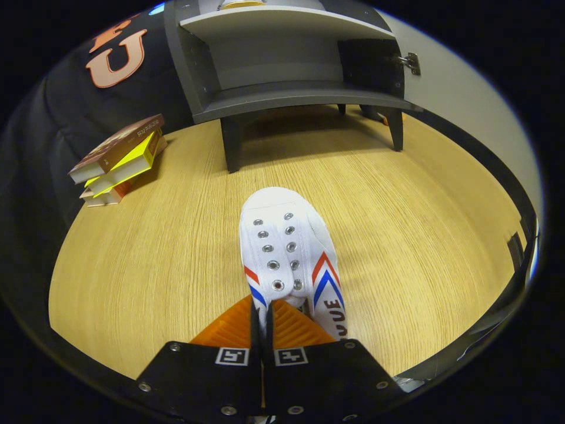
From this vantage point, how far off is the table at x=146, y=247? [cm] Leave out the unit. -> 22.0
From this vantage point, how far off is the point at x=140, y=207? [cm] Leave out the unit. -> 28.0
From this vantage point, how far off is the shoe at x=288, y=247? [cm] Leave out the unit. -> 14.0
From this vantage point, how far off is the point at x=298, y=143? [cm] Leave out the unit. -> 36.2
